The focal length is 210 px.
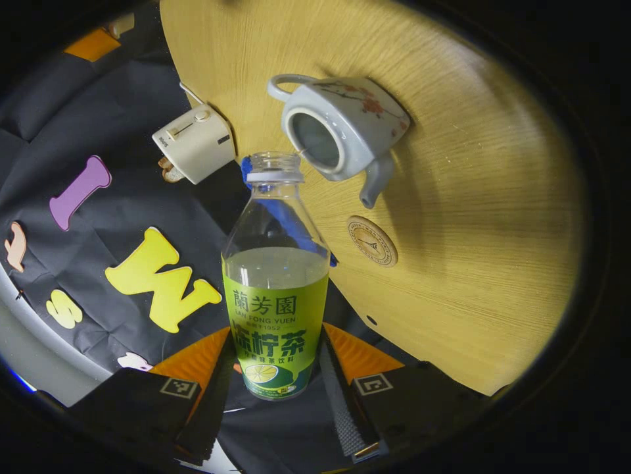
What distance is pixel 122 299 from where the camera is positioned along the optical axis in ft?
1.457

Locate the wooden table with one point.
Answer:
(477, 217)

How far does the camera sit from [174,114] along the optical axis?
0.444 meters

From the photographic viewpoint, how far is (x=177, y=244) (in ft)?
1.624

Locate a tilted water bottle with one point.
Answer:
[275,289]

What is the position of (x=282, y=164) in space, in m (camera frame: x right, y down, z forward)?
(-0.016, -0.042, 0.100)

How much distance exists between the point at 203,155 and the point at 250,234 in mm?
378

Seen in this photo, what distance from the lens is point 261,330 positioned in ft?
0.309

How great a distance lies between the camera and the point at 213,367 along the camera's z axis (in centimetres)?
7.5

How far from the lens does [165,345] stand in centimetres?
52.3

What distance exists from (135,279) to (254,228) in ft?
2.101

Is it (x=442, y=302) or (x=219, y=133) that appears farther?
(x=219, y=133)

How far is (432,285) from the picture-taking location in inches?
10.06

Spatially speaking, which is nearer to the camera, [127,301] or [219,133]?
[219,133]

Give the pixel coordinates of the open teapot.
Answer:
[342, 131]

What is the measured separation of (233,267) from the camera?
92 millimetres

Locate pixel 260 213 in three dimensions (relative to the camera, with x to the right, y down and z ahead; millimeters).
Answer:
(-27, -13, 100)

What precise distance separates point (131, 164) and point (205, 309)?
1.900 ft

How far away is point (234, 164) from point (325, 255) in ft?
1.791

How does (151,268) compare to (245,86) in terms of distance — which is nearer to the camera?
(245,86)
